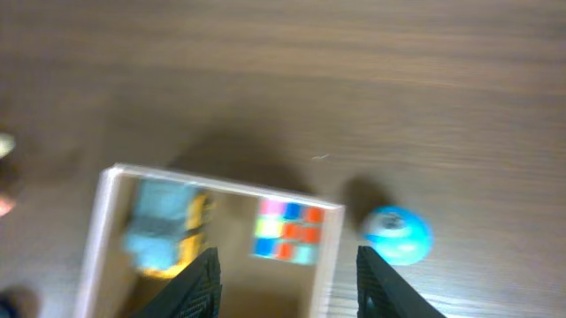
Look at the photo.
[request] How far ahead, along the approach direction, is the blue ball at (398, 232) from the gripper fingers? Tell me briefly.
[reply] 0.145 metres ahead.
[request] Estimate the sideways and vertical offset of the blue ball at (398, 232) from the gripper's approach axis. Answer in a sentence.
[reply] Go 0.110 metres right and 0.105 metres down.
